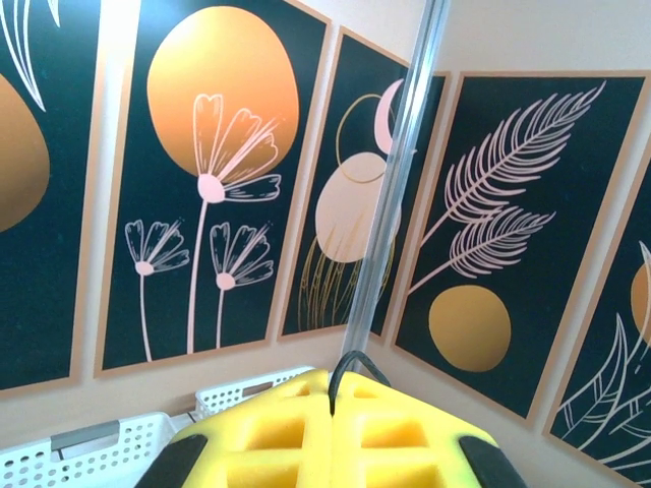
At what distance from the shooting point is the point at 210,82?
0.592 m

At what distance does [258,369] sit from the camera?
0.839 m

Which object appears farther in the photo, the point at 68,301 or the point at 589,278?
the point at 589,278

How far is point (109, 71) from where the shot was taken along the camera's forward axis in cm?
50.2

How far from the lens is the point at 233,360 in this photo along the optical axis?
2.570 ft

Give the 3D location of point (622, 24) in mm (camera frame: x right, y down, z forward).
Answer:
(473, -351, 632)

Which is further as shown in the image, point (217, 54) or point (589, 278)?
point (589, 278)

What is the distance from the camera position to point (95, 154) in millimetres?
519

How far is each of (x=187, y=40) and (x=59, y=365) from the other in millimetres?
492

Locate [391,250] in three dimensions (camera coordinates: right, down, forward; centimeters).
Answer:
(16.0, 1.0, 95.4)

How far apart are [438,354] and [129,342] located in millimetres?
608

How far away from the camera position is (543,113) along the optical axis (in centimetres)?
71.4

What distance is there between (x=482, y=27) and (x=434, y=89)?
143mm

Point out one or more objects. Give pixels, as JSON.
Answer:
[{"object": "dark wire", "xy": [346, 364]}]

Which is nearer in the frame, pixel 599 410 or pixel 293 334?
pixel 599 410

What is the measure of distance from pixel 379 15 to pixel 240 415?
2.816 ft

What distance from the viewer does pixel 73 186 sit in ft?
1.685

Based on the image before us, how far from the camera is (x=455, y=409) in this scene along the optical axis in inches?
32.99
